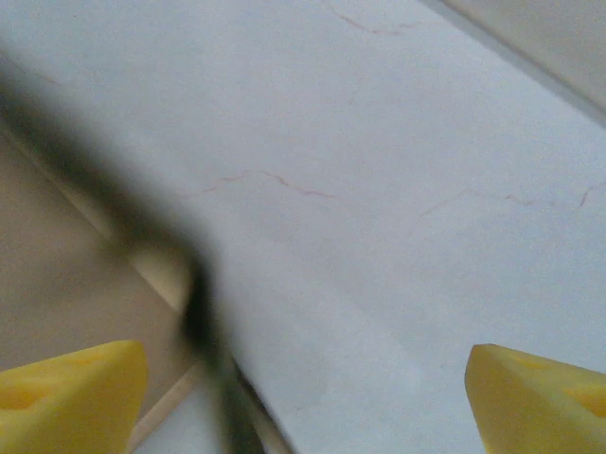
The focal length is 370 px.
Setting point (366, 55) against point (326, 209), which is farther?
point (366, 55)

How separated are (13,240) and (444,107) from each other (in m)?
0.351

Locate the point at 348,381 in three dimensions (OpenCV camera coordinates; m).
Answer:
(0.033, 0.106, 0.253)

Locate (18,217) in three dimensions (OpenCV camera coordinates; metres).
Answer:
(-0.201, -0.007, 0.262)

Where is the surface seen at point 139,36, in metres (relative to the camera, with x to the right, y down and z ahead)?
(-0.137, -0.162, 0.312)

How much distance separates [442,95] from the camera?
1.068 feet

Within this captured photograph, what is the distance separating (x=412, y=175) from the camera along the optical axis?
30.1cm

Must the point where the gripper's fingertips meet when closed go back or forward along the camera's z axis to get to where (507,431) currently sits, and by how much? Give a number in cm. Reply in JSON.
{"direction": "back", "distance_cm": 1.8}

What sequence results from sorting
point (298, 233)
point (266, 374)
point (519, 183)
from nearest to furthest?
point (266, 374), point (298, 233), point (519, 183)

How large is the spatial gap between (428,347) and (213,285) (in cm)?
15.9

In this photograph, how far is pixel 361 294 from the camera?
0.270 m

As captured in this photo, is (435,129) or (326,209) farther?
(435,129)

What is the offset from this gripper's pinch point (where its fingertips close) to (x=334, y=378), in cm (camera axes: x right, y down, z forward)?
(2.2, 7.0, 15.9)

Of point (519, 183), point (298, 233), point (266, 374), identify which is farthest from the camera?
point (519, 183)

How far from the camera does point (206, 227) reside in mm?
273

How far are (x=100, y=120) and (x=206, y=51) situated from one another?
4.11 inches

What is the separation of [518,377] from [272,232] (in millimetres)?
216

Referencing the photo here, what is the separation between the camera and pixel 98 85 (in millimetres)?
296

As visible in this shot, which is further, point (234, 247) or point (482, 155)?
point (482, 155)

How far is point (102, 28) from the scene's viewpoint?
31.1 cm

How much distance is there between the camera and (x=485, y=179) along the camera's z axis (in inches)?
12.05

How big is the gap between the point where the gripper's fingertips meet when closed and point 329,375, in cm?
17.4

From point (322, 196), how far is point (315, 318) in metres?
0.092

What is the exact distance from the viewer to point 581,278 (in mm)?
290

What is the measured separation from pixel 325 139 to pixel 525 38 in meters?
0.226

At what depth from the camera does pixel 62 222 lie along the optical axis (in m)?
0.264

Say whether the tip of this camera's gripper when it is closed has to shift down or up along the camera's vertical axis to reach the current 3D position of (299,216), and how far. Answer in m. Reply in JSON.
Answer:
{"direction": "up", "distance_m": 0.042}
